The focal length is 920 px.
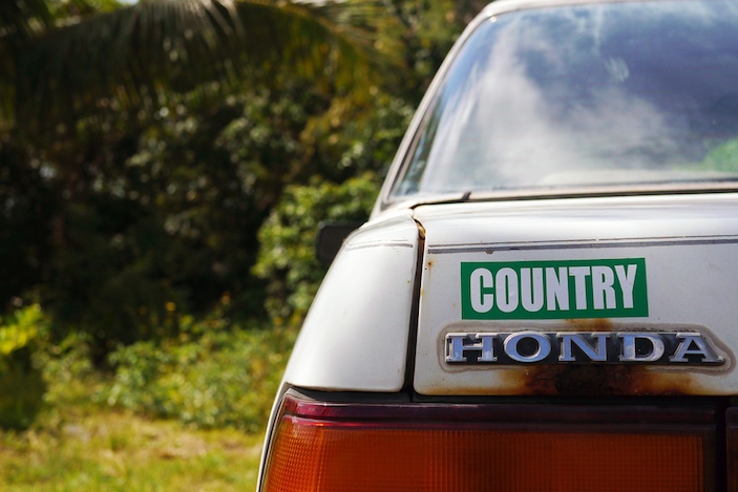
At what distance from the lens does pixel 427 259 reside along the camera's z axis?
1083 mm

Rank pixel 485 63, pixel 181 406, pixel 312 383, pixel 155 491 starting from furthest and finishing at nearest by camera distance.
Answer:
pixel 181 406, pixel 155 491, pixel 485 63, pixel 312 383

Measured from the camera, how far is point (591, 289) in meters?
1.01

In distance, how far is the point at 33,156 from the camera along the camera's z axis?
12764 millimetres

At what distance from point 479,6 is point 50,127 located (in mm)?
5667

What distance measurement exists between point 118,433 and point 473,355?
16.8ft

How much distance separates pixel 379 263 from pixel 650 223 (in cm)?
32

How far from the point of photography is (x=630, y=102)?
166 centimetres

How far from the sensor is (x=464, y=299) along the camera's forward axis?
41.0 inches

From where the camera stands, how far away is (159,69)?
787cm

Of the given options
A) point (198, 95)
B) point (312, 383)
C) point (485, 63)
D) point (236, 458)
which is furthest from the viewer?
point (198, 95)

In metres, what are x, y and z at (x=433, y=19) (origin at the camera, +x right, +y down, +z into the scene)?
(0.76, -2.68, 10.75)

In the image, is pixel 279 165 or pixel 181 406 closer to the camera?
pixel 181 406

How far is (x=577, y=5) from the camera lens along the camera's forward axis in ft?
6.66

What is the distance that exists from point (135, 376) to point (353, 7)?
11.6ft

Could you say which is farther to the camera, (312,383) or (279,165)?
(279,165)

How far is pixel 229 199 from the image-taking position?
12512 millimetres

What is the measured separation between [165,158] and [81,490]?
29.1ft

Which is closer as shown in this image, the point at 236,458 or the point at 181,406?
the point at 236,458

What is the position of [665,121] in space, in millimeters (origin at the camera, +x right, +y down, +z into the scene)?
(525, -221, 1607)

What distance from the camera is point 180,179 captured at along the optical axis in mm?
12599

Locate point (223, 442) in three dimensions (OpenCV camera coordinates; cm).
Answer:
(-92, 124, 584)

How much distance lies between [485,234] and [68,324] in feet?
31.5
